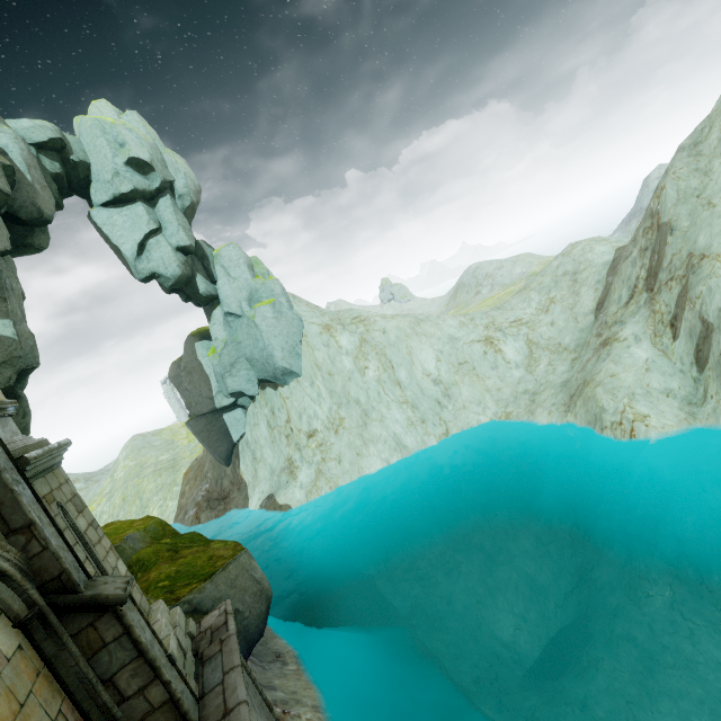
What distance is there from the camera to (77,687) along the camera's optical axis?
5.13m

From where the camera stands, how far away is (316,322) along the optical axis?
29.6 meters

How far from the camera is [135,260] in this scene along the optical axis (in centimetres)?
2270

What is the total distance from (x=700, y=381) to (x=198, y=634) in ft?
66.1

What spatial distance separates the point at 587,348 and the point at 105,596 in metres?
22.8

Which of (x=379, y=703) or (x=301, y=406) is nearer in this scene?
(x=379, y=703)

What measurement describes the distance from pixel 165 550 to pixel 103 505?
133 ft

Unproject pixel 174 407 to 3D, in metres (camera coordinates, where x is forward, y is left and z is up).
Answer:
(76.31, 39.47, -9.90)

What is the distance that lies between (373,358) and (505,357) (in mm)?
9320

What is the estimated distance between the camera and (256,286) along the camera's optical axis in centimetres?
2845

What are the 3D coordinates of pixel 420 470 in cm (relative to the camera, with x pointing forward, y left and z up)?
(2402, -402, -732)

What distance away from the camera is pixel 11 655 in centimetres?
457

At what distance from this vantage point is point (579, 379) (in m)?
19.6

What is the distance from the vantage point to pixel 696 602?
13.6 meters

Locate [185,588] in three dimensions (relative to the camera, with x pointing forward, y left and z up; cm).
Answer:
(1091, 530, -690)

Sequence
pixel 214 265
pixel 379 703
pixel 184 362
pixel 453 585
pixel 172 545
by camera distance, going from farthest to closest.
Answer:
pixel 184 362 > pixel 214 265 > pixel 453 585 > pixel 172 545 > pixel 379 703

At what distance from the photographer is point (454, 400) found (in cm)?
2552

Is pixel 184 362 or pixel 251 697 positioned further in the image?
pixel 184 362

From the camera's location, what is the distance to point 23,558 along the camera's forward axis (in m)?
5.04

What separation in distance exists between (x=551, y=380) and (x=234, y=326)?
74.3ft

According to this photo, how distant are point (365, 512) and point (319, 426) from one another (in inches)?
273

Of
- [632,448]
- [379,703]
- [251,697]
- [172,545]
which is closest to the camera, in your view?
[251,697]

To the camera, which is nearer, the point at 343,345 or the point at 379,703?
the point at 379,703
